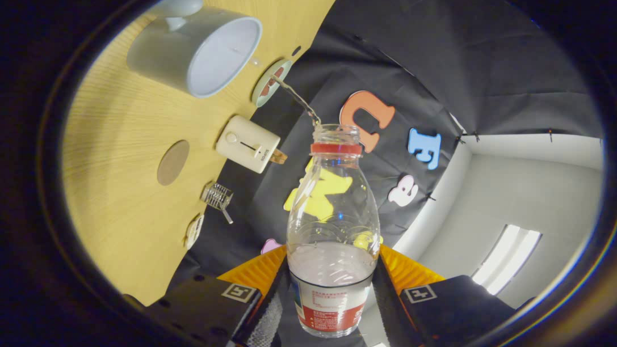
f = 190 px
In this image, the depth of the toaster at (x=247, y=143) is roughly 18.1 in.
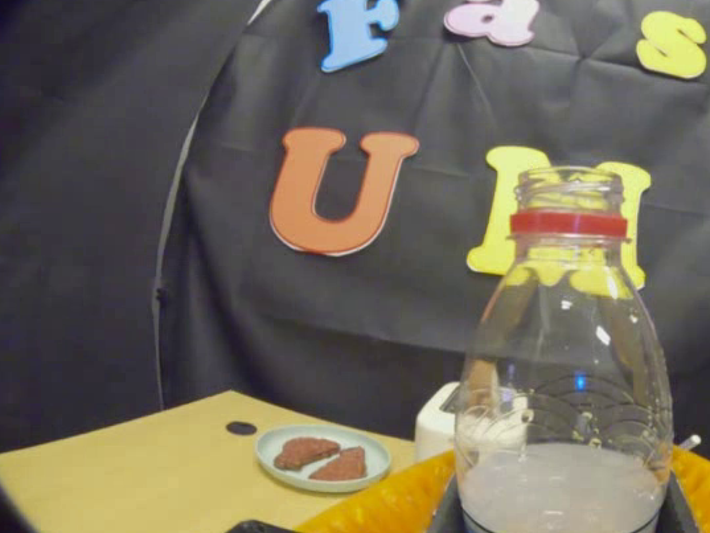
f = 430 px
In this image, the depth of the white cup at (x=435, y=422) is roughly 16.8 in.
